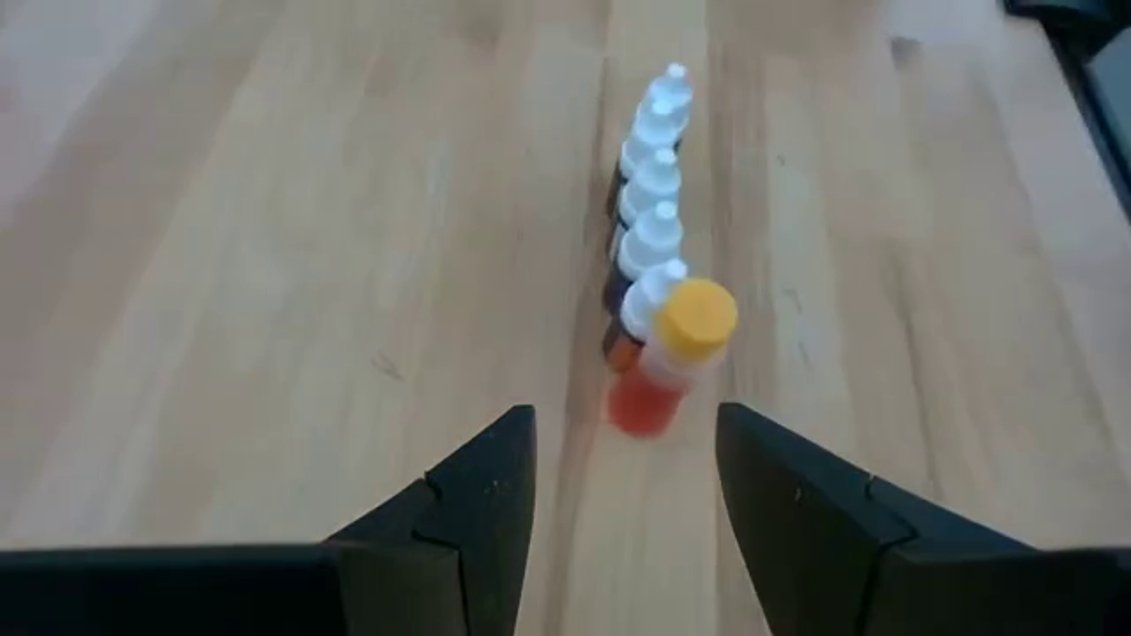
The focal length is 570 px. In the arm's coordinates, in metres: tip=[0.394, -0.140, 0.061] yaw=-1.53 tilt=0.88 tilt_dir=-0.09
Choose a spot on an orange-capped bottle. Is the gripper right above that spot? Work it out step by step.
Orange-capped bottle: pixel (663, 361)
Spot straight below the gripper: (570, 499)
Gap right in the picture ≈ 0.014 m
Gap up in the picture ≈ 0.020 m
Picture right, in the arm's axes = (cos(yaw), sin(yaw)) = (cos(-1.53), sin(-1.53)) = (0.041, -0.999)
Picture up, in the arm's axes = (-sin(yaw), cos(yaw)) = (0.999, 0.041)
Move = gap right × picture right + gap up × picture up = 0.014 × (0.041, -0.999) + 0.020 × (0.999, 0.041) = (0.021, -0.013) m
Goal = tip + move = (0.394, -0.140) + (0.021, -0.013) = (0.415, -0.153) m
Distance to move = √(0.021² + (-0.013)²) = 0.025 m
Lined up (within 0.02 m)? 0.025 ≥ 0.02, so no
